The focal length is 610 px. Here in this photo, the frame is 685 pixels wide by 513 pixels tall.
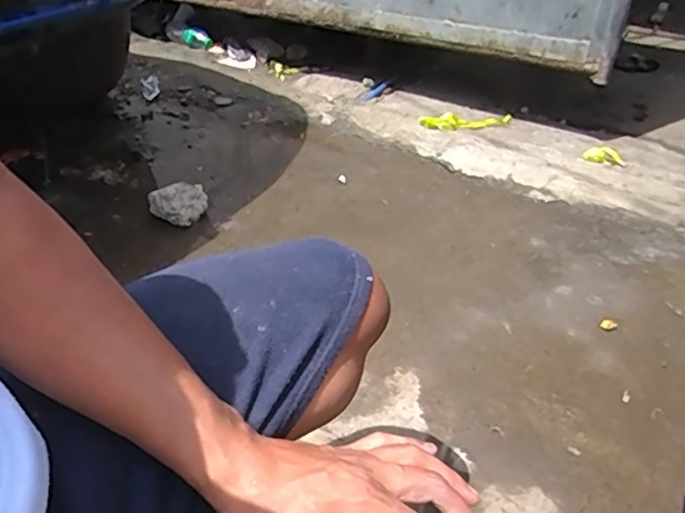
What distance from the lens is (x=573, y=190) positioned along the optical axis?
4.630 feet

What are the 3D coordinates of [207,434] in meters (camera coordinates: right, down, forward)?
(-0.085, 0.113, 0.383)

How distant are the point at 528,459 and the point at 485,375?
15.7 cm

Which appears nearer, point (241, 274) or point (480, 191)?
point (241, 274)

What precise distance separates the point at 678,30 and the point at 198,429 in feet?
4.613

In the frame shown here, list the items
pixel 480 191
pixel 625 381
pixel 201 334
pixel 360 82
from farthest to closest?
pixel 360 82, pixel 480 191, pixel 625 381, pixel 201 334

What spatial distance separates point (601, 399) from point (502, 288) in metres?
0.283

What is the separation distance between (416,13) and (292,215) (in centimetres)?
74.0

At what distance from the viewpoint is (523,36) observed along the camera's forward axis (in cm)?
155.6

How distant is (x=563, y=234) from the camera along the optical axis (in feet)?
4.315

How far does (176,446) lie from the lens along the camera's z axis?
379mm

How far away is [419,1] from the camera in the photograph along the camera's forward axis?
165.7cm

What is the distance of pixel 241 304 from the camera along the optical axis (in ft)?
1.522

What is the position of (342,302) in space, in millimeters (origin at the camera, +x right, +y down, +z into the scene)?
(-1, 37, 495)

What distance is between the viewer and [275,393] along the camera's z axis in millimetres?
459

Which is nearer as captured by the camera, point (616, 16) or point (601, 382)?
point (601, 382)

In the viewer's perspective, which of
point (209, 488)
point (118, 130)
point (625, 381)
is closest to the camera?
point (209, 488)

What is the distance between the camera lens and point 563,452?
0.836 meters

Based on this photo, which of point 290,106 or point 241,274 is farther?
point 290,106

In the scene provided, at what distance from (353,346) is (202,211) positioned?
2.901ft

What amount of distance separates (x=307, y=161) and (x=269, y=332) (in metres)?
1.131

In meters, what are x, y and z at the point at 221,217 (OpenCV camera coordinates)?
(-0.270, -0.088, 1.350)

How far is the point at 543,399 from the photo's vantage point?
91.7 cm
